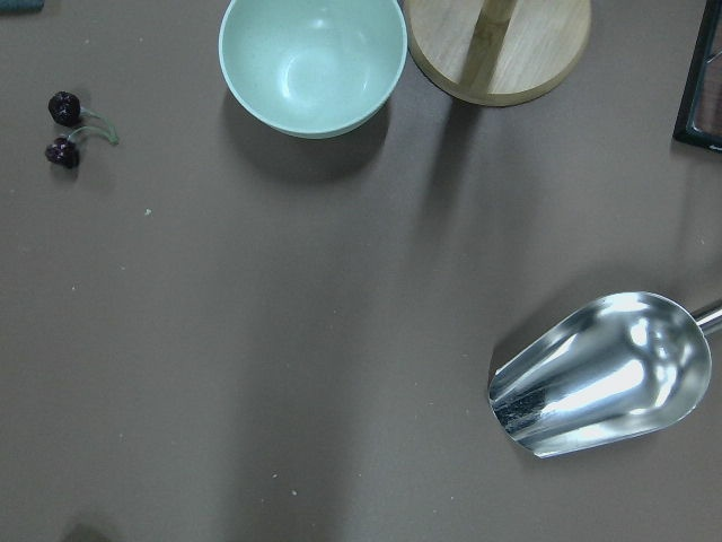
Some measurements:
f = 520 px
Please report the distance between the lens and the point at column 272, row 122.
366 mm
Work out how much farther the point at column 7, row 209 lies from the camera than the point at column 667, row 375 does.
56 mm
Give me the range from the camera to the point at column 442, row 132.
418 mm
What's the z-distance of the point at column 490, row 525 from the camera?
386 mm
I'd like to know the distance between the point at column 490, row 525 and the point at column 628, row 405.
134 mm
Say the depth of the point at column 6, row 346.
411 mm
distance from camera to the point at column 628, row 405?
373 mm
